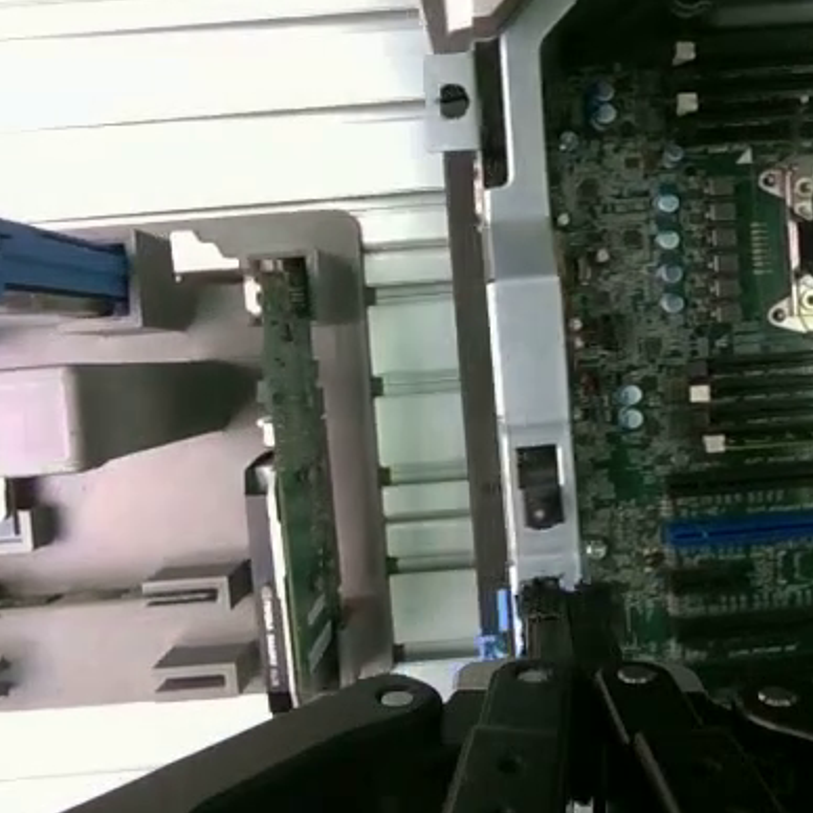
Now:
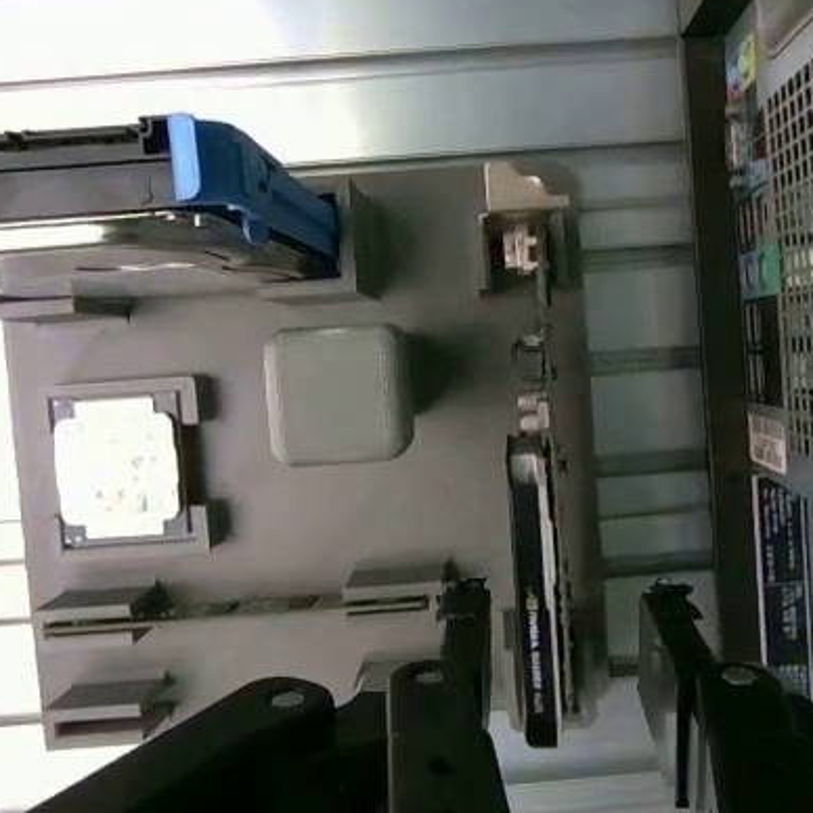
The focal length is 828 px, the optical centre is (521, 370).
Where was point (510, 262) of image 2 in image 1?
[248, 304]
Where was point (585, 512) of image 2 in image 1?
[365, 516]
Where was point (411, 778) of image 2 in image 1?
on the gripper
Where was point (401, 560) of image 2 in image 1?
[205, 558]
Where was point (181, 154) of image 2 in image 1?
out of view
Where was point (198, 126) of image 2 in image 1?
out of view
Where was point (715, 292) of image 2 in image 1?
[472, 324]
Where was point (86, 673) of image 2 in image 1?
out of view
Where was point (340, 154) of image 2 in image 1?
[153, 204]
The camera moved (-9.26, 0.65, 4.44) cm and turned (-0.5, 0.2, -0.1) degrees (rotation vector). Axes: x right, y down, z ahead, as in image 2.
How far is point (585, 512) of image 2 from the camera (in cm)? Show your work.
Same point in image 1: (365, 516)
Lens distortion: small
Corrected for the turn = (365, 516) rotated by (0.5, -0.2, 0.1) degrees = (362, 508)
Parallax in x = 362 - 585 = -223 px
Pixels from centre = 362 - 521 = -159 px
Depth = (focal length * move right - pixels from centre * move ahead) / parallax = (828 * (-9.26) - (-159) * 4.44) / (-223) = (-7667.28 - (-705.96)) / (-223) = -6961.32 / (-223) = 31.2 cm
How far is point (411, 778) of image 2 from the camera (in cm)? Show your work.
Same point in image 1: it moves with the camera, so can't triangulate
Depth by eye: about 8.1 cm
